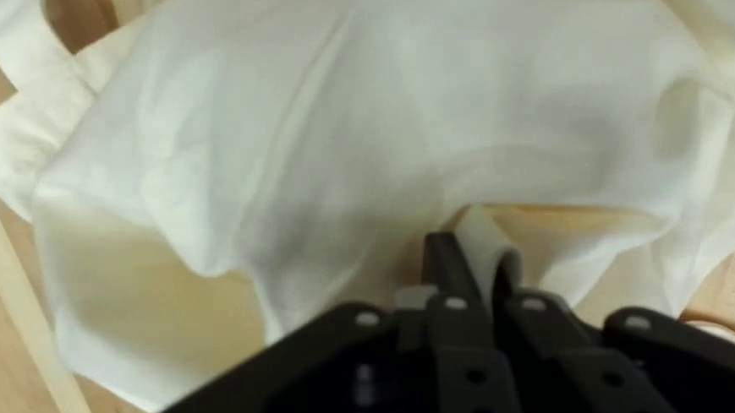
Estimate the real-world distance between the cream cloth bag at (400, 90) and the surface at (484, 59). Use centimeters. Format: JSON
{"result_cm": 2.2}
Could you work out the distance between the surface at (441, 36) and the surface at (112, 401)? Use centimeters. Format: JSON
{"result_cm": 34.6}
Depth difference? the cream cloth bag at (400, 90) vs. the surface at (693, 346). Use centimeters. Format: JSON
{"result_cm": 4.8}
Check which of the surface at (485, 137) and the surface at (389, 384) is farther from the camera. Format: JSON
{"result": "surface at (485, 137)"}
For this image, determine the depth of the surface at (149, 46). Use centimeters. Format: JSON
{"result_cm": 17.2}
